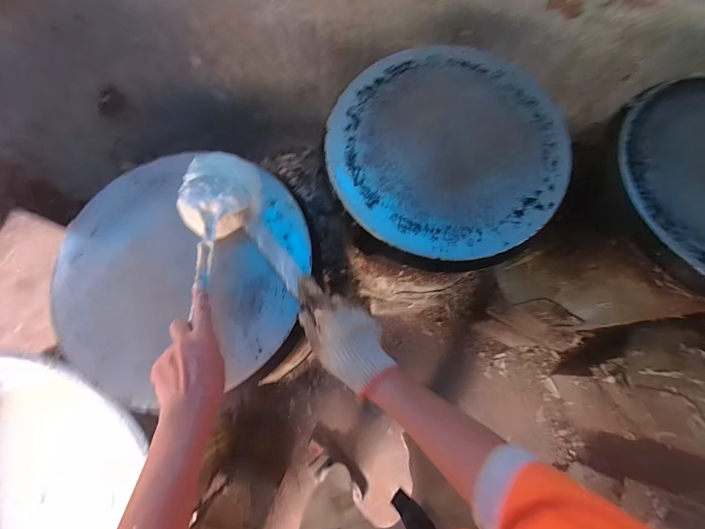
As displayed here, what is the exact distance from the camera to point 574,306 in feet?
2.516

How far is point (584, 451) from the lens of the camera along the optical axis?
45.87 inches

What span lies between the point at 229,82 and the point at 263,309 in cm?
80.1

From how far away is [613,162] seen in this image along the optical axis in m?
0.531

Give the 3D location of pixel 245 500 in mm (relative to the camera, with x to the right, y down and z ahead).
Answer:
(-296, 652, 944)

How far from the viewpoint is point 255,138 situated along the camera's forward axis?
1.282 m

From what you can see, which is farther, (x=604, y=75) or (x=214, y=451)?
(x=214, y=451)

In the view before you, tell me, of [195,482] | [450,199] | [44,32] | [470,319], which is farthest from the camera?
[470,319]

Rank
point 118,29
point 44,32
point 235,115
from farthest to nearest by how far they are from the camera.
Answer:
point 235,115 > point 118,29 > point 44,32

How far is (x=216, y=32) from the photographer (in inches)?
33.70

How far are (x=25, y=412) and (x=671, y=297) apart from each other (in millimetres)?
1125

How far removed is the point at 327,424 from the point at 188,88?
1.140 metres

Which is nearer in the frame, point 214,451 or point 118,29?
point 118,29

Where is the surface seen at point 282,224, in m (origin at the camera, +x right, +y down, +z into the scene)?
(-0.104, -0.060, 0.509)

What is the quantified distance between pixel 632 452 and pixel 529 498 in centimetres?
107.1

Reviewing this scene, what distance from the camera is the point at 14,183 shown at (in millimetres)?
614

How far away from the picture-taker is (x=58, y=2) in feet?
1.982

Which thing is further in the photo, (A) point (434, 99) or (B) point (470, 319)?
(B) point (470, 319)

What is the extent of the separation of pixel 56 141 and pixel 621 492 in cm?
161.2

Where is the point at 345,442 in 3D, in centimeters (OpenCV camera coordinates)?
(-2.4, 62.3, 119.4)

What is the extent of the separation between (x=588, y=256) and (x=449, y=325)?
71.4cm

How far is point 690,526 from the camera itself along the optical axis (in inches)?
29.79

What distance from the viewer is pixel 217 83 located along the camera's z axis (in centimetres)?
96.6
